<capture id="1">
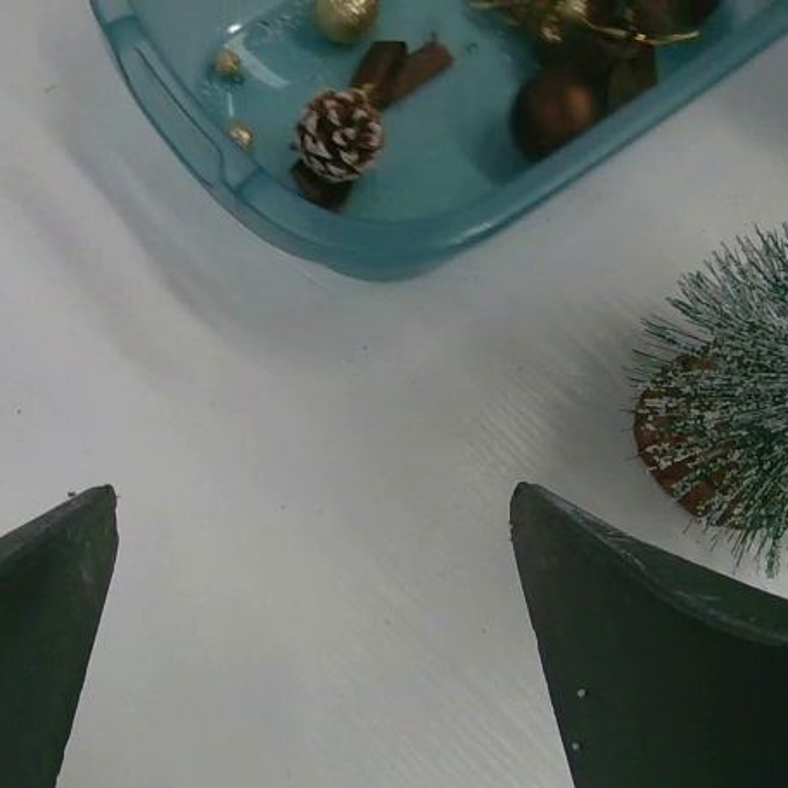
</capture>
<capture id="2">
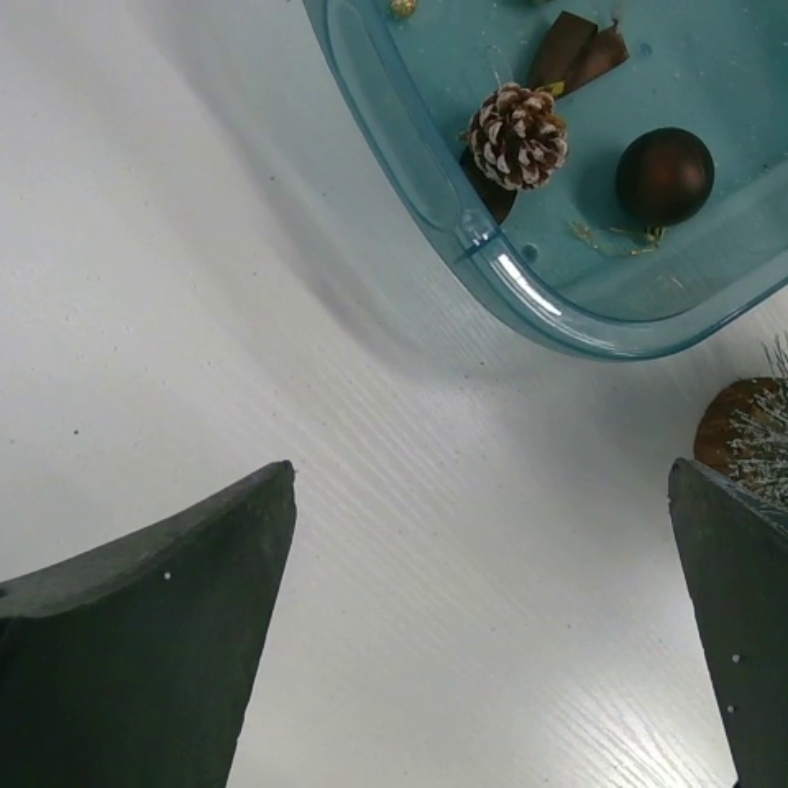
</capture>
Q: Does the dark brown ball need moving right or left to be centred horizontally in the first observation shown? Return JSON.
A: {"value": "left"}
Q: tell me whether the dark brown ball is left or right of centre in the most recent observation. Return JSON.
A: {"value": "right"}
